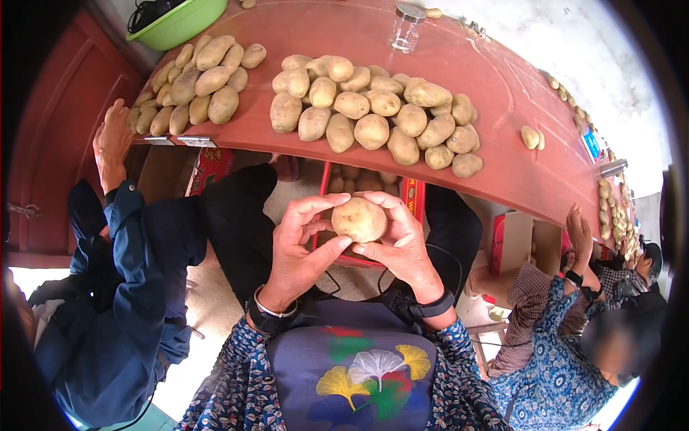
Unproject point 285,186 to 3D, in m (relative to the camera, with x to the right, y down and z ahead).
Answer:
(-0.204, -0.124, 0.790)

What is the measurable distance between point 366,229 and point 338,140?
21.2 cm

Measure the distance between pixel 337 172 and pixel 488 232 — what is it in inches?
27.60

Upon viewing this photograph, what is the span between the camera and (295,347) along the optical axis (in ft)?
0.754

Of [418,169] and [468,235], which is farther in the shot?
[468,235]

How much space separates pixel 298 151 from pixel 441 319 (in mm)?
386

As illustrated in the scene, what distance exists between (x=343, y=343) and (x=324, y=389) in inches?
2.72

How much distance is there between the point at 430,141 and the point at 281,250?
30.8 cm

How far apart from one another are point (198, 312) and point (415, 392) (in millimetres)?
904

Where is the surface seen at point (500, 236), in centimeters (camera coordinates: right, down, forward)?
(67.9, 7.1, 75.8)

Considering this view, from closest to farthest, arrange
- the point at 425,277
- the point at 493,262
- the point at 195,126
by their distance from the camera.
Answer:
the point at 425,277
the point at 195,126
the point at 493,262

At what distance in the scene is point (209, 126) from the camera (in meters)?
0.406

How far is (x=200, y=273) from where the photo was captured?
0.759 metres

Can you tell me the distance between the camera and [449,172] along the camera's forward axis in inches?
16.09

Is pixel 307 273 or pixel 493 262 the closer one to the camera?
pixel 307 273

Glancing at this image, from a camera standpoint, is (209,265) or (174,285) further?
(209,265)

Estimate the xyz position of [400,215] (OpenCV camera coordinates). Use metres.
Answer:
(0.069, -0.006, 0.250)

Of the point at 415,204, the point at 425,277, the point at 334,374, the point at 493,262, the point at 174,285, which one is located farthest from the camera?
the point at 493,262

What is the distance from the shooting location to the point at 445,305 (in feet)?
0.874

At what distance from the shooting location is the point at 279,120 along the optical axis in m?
0.367

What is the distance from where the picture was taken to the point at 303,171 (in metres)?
0.797

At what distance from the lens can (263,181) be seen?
1.916 feet

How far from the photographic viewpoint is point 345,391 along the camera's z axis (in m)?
0.178
